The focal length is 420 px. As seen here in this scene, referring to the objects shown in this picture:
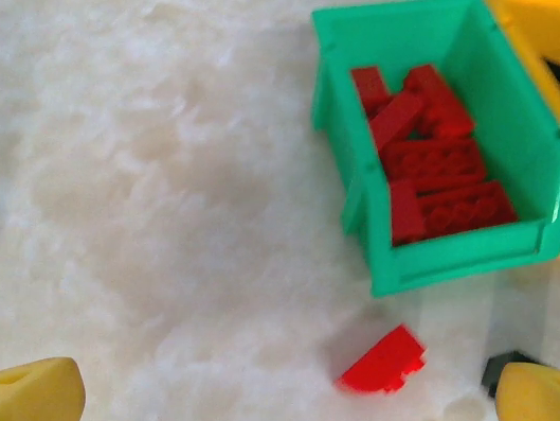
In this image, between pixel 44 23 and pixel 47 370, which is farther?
pixel 44 23

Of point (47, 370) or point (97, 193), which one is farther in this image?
point (97, 193)

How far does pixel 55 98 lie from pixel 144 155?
0.312 feet

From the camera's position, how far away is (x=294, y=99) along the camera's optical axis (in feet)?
1.127

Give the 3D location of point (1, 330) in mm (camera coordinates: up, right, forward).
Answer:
(-73, -171, 252)

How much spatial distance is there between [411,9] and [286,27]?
0.134 metres

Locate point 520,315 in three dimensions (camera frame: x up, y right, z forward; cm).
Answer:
(-6.8, 15.7, 26.4)

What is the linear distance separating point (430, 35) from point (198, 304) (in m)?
0.246

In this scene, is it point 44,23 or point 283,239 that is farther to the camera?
point 44,23

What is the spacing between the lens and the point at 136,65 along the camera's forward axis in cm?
35.6

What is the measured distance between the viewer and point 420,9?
281 millimetres

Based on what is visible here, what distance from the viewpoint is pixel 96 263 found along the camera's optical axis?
274mm

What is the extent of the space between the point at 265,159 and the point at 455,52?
0.526 feet

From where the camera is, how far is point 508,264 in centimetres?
24.8

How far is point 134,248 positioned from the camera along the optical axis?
27.9cm

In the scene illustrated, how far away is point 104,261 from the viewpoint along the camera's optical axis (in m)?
0.274

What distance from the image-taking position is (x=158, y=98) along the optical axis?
1.116 feet
